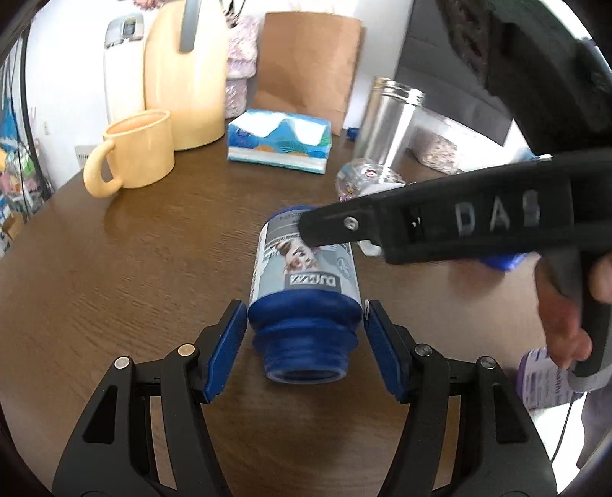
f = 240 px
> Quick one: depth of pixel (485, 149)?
415 mm.
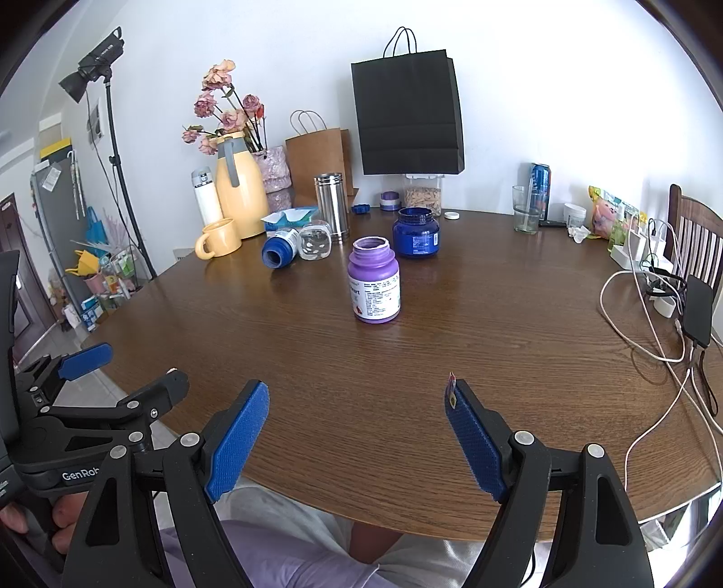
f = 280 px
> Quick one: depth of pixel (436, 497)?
174 mm.
